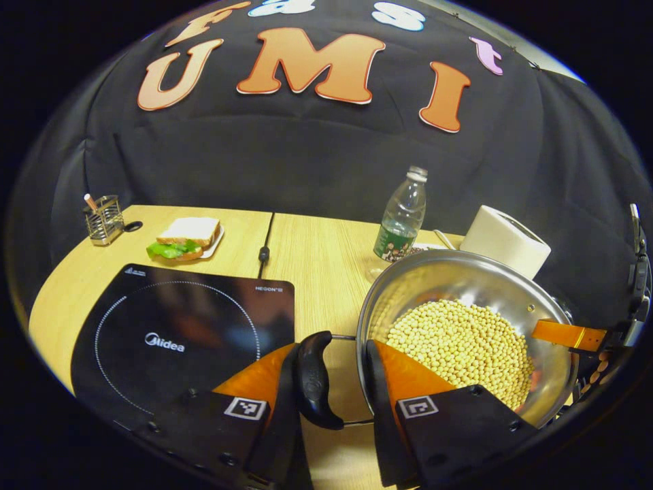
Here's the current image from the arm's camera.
Which would the camera see as farther away: the steel pot at (439, 279) or the black induction cooktop at (180, 333)? the steel pot
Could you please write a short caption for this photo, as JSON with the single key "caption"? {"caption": "A two-fingered gripper beside a metal pot of pale beans, with a cooktop and a sandwich on the table"}
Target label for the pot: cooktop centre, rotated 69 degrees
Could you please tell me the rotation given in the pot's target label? 69 degrees
Depth to the plastic bottle at (401, 218), please. about 11.7 inches
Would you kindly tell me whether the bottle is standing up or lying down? The bottle is standing upright.
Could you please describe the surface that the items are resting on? The items are resting on a light wood-coloured tabletop.
the plate at (211, 250) further than 27 inches from cam
Yes or no? no
